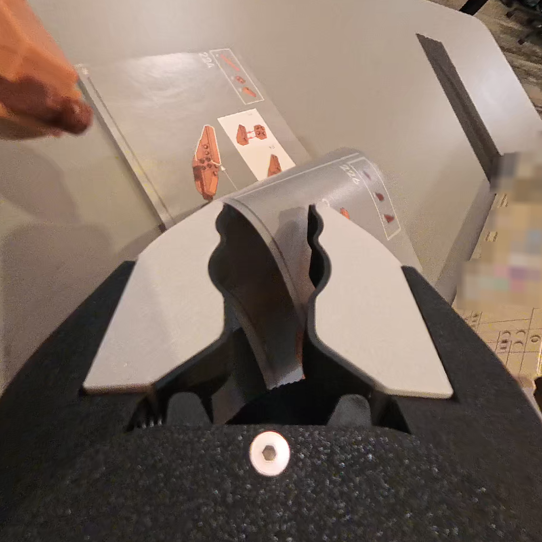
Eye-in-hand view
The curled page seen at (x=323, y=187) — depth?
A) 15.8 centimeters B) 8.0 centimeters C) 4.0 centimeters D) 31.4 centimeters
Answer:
A) 15.8 centimeters
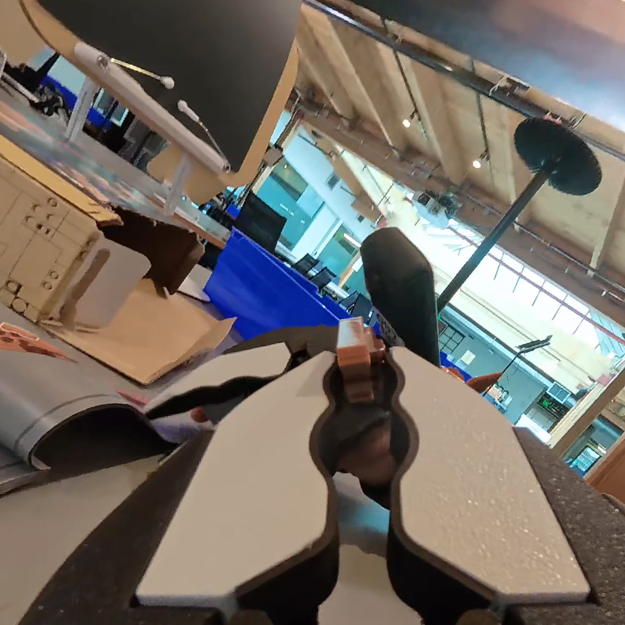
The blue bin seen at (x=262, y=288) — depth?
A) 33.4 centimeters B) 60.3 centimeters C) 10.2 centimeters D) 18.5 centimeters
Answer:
B) 60.3 centimeters
